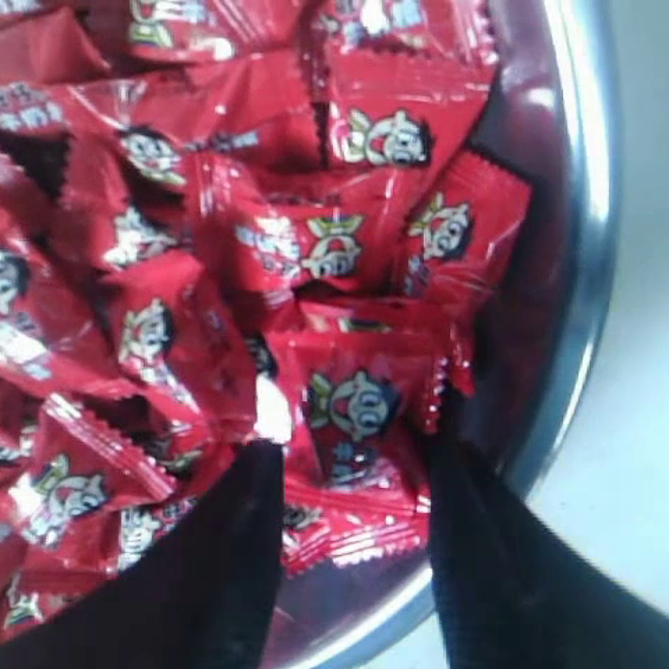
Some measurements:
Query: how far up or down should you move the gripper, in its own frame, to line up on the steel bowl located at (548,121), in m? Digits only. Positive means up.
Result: 0.061
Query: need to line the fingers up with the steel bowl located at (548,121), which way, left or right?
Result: right
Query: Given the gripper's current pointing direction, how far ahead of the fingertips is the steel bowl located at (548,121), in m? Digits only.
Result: 0.014
